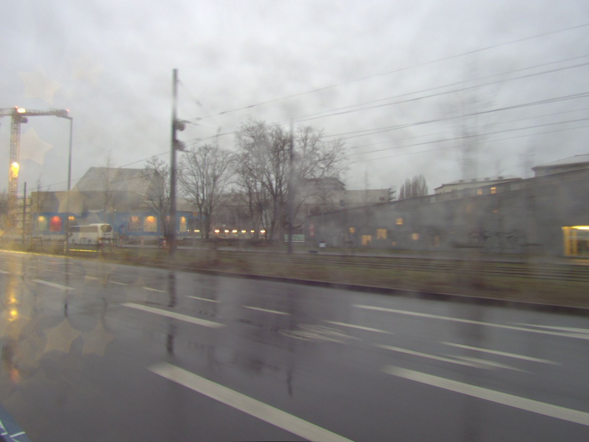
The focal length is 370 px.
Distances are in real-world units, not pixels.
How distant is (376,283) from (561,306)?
4.47 m

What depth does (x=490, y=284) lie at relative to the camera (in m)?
9.57

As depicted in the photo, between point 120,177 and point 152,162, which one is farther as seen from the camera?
point 152,162

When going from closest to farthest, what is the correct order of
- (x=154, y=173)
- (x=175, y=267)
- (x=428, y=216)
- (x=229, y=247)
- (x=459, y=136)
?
1. (x=459, y=136)
2. (x=175, y=267)
3. (x=428, y=216)
4. (x=229, y=247)
5. (x=154, y=173)

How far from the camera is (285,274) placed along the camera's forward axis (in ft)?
43.9

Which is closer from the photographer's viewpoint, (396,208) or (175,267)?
(175,267)

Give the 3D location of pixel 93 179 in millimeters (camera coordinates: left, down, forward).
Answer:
(11880, -2352, 21205)

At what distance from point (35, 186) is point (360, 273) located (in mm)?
27146

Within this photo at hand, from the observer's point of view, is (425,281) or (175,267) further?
(175,267)

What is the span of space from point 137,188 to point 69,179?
38343 mm

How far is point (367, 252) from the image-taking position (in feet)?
150

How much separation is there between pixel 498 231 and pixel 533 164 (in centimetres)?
2059

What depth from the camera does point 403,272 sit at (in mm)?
14145

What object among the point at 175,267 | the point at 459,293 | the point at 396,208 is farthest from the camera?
the point at 396,208

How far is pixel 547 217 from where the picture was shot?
33.8 m

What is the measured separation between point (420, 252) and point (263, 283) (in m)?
33.6

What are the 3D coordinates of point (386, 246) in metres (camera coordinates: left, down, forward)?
(-10.87, 2.93, 44.08)

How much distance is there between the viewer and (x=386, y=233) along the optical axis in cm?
4415

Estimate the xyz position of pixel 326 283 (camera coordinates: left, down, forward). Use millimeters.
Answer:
(-911, 1734, 10597)

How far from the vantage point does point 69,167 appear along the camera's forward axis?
76.3 feet

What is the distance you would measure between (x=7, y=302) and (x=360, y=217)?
41.3 m

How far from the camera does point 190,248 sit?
59.3 m

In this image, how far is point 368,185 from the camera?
127ft
